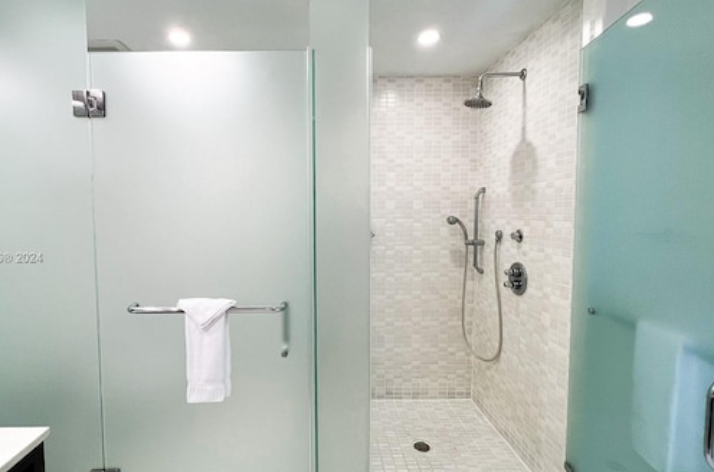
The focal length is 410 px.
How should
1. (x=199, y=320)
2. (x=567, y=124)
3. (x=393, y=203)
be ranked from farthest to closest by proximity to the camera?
(x=393, y=203)
(x=567, y=124)
(x=199, y=320)

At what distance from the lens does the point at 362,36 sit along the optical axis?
64.0 inches

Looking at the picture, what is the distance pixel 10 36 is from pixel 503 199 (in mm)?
2570

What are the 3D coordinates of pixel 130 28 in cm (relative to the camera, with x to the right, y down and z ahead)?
(-115, -105, 202)

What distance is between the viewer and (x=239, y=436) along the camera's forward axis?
1.70 m

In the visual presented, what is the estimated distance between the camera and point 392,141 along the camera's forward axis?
2911mm

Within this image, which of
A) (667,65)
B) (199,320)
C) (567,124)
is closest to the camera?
(667,65)

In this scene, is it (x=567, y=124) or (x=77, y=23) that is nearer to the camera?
(x=77, y=23)

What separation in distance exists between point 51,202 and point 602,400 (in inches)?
89.5

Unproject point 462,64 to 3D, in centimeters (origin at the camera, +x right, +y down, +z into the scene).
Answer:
(66, -108, 273)

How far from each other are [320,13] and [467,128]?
1626mm

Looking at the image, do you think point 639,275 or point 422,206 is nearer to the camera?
point 639,275

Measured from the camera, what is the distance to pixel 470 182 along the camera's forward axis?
2.97 m

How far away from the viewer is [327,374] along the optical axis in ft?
5.32

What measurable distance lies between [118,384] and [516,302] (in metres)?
2.11

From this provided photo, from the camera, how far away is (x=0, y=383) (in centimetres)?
156

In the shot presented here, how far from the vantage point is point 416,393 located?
298 cm

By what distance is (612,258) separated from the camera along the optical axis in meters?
1.51

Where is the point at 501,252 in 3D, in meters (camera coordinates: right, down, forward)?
(0.89, 0.11, 2.63)

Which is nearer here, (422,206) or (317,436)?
(317,436)

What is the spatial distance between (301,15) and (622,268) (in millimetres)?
1738

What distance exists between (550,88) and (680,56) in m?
0.92

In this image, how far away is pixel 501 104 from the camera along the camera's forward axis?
105 inches
